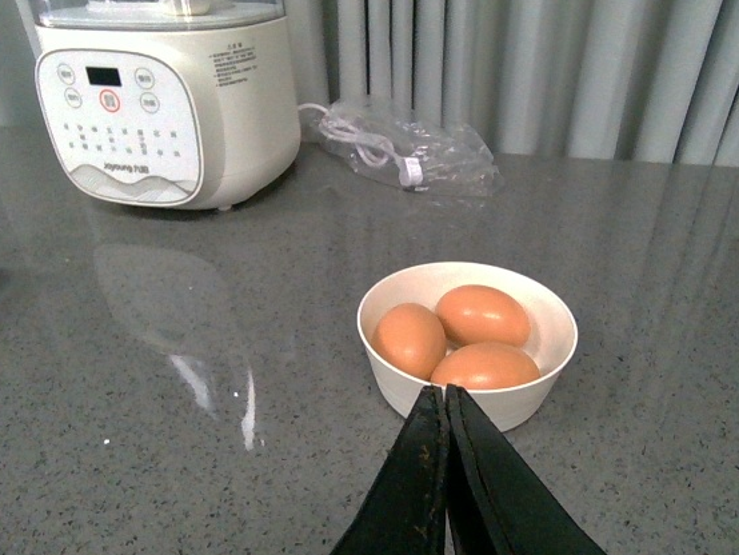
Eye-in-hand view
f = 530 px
The point at (103,6) has a depth from the camera of forty-five centimetres.
The point at (211,392) has a depth from the camera of thirty centimetres.
The point at (606,332) has a depth from the camera of thirty-five centimetres.
The point at (707,526) has a depth from the camera of twenty-three centimetres.
The point at (130,476) has a depth from the camera of twenty-five centimetres.
The point at (646,452) has a depth from the camera of twenty-six centimetres.
The point at (632,472) is at a depth of twenty-five centimetres.
